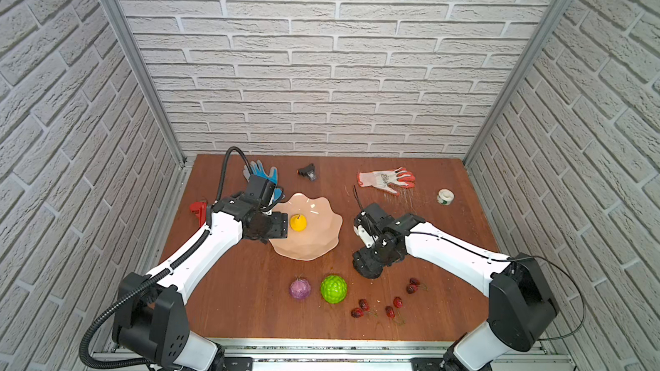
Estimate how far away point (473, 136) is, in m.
1.199
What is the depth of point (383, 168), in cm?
123.3
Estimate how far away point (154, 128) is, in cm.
108.1
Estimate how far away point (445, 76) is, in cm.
101.2
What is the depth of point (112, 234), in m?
0.837
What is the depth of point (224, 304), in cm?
86.6
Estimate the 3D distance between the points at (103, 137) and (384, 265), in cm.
81.5
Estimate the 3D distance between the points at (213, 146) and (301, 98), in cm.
42.5
